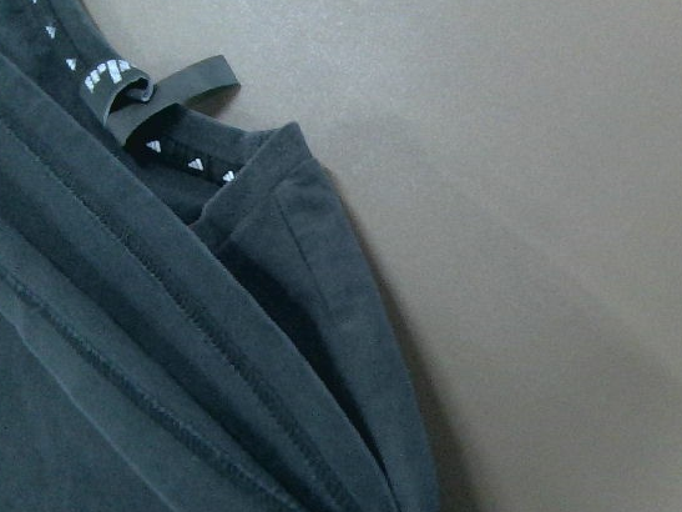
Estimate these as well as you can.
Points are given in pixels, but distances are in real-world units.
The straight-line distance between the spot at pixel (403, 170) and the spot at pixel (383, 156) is 1.0 centimeters.
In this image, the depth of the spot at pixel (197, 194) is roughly 23.1 centimeters.
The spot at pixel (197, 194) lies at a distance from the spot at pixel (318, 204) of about 5.2 centimeters.
